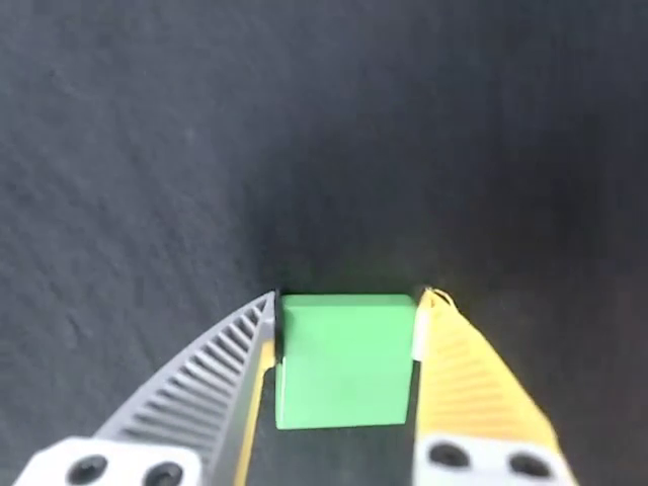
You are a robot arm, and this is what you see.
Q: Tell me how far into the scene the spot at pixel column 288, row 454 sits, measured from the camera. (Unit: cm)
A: Around 12.9 centimetres.
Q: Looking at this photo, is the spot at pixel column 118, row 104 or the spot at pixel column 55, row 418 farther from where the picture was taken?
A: The spot at pixel column 55, row 418.
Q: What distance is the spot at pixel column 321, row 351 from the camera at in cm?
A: Around 10.5 centimetres.
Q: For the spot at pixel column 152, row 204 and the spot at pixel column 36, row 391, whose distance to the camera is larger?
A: The spot at pixel column 36, row 391.
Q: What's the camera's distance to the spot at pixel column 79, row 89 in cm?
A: Around 8.9 centimetres.
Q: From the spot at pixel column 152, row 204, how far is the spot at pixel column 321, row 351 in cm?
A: Around 5.0 centimetres.
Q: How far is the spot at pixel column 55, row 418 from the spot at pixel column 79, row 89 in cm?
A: Around 8.8 centimetres.
